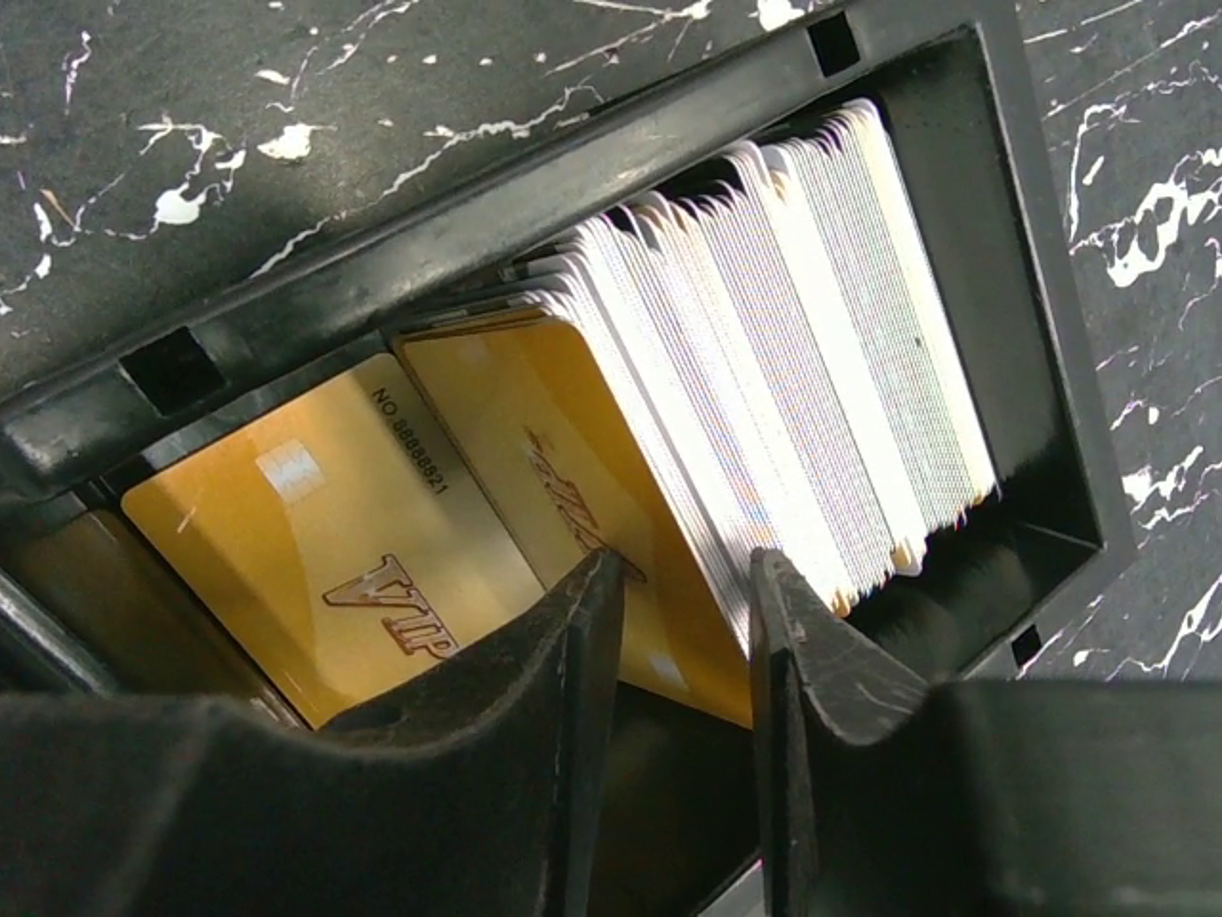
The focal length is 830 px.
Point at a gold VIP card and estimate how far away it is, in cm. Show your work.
Location: (321, 524)
Edge pixels: (220, 618), (463, 464)
Size in the image = sqrt((463 - 220)**2 + (618 - 464)**2) = 288 px
Actual size ~ 5.1 cm
Distance = focal length * actual size / size in the image = 830 * 5.1 / 288 = 14.7 cm
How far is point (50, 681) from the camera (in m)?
0.115
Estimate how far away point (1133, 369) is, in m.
0.280
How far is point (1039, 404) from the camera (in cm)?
17.3
